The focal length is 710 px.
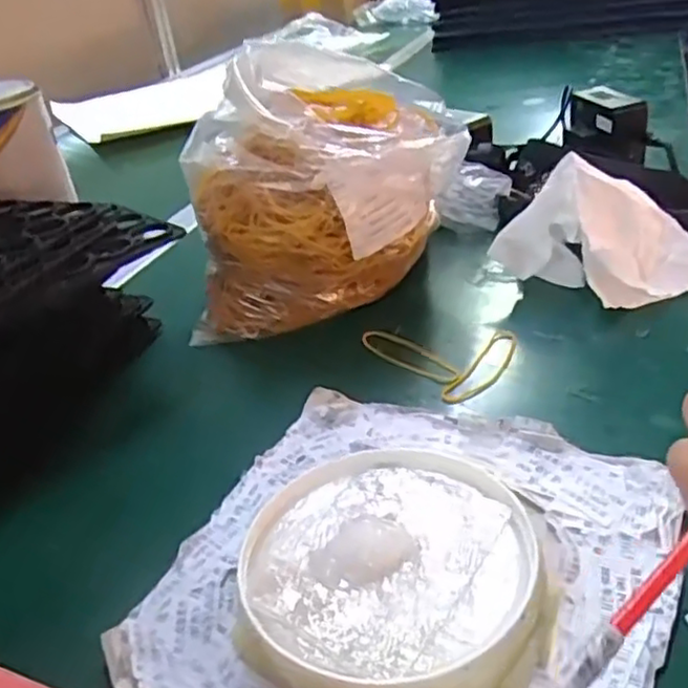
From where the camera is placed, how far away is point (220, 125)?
0.478 meters

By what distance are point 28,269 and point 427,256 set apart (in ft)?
0.934

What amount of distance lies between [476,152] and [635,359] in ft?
0.868

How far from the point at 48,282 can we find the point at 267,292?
13.8 cm

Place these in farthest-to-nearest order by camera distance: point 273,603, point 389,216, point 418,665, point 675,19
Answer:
point 675,19, point 389,216, point 273,603, point 418,665

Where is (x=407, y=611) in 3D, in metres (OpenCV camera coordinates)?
(0.024, 0.101, 0.267)

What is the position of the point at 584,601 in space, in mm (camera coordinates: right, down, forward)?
(93, 99, 273)

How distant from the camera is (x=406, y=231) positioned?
1.544ft

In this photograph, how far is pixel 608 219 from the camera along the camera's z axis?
0.457m

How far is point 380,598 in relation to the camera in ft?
0.897

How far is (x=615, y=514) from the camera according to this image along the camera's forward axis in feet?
1.005

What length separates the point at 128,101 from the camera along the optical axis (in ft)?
3.989

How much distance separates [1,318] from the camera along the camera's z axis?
14.66 inches

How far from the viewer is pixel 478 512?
30.3 cm

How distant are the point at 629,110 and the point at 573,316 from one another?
0.772ft

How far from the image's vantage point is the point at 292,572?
0.950 ft

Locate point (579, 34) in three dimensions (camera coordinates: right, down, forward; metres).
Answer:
(0.397, -0.522, 1.190)

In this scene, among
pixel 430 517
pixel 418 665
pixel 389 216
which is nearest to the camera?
pixel 418 665

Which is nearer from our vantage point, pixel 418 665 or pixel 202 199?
pixel 418 665

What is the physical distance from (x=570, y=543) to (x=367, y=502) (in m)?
0.088

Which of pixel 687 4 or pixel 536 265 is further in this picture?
pixel 687 4

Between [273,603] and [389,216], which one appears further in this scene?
[389,216]

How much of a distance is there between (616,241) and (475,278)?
0.104 metres
